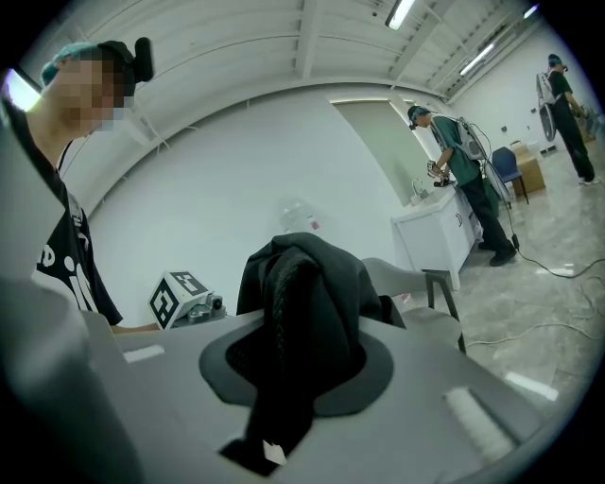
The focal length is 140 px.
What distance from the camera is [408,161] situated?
1.701m

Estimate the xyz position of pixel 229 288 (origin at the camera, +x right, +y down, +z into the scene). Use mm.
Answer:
(-600, 420, 1109)

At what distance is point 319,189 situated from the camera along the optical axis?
1.296m

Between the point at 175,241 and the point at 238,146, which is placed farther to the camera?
the point at 238,146

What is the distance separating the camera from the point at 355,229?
1294 mm

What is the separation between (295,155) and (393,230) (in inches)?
49.67

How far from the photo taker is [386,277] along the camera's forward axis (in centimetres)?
76.8

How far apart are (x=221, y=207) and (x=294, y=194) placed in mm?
663

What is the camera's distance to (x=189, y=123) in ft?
3.581

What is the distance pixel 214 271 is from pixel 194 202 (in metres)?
0.669

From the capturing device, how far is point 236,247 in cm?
115.1

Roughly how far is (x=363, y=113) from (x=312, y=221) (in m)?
2.142

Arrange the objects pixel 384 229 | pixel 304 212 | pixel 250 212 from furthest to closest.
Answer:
pixel 384 229 → pixel 250 212 → pixel 304 212

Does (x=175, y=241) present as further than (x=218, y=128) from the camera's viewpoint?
No

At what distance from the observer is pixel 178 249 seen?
1083 millimetres

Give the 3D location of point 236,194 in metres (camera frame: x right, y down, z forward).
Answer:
(-0.570, -0.404, 1.200)

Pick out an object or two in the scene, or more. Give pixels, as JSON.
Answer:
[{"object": "chair", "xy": [431, 321]}, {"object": "bag", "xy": [302, 302]}]

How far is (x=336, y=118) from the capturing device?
144.0 centimetres
